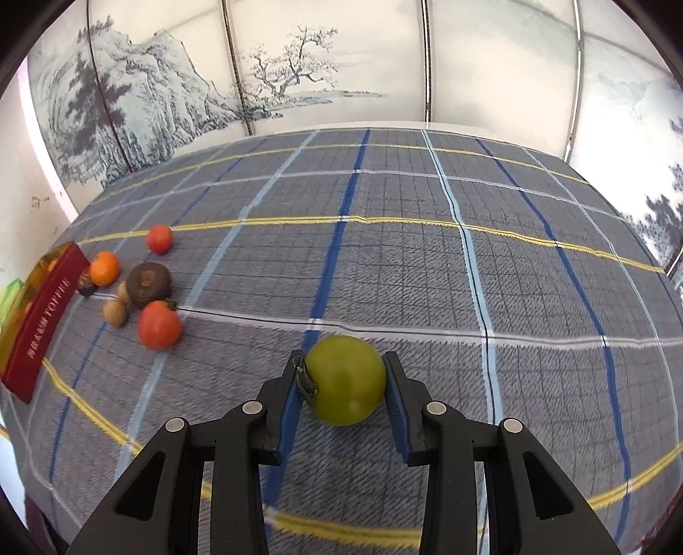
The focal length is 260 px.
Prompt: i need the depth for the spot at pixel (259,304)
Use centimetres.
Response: 17.0 cm

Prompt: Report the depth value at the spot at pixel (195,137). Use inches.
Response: 24.1 in

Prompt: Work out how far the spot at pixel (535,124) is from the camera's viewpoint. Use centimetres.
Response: 48.3 cm

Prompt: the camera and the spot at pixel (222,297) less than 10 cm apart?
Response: No

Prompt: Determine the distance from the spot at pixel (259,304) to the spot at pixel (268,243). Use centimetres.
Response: 6.6 cm

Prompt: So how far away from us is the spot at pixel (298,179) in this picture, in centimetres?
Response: 29.8 cm

